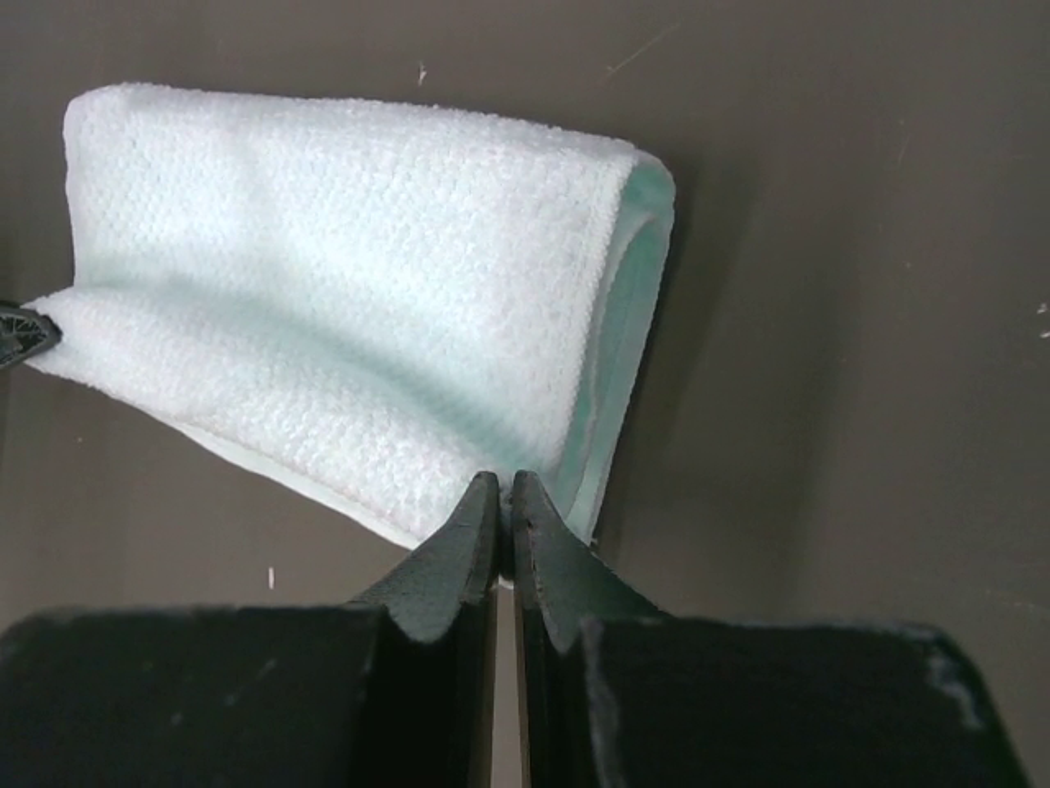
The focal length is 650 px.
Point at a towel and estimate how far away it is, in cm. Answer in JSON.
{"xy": [381, 302], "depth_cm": 18.6}
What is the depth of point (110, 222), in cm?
24.5
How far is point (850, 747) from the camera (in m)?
0.03
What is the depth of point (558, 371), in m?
0.15
